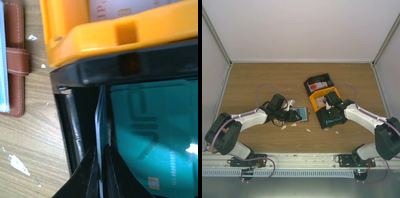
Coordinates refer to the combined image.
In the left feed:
| 3D distance between point (6, 50) and point (66, 177) | 0.131 m. |
| point (6, 50) camera depth | 0.138 m. |
| estimated depth of point (16, 57) | 0.135 m. |
| sensor-to-point (10, 86) distance | 0.148 m. |
| distance to point (125, 103) minus distance to point (72, 55) | 0.061 m. |
| distance from camera to point (66, 177) | 0.161 m. |
| point (167, 90) depth | 0.112 m. |
